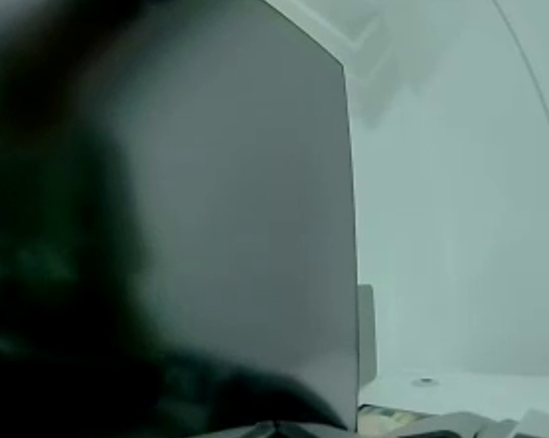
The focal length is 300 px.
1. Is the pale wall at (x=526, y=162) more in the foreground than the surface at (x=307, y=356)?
no
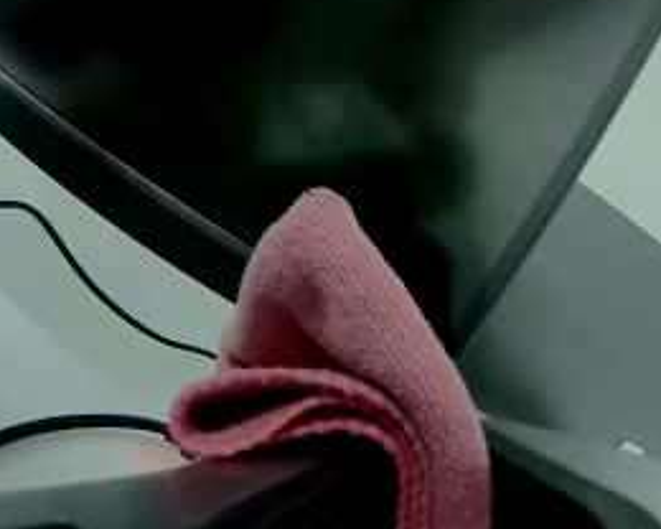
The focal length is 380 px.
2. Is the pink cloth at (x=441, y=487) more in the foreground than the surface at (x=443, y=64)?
yes
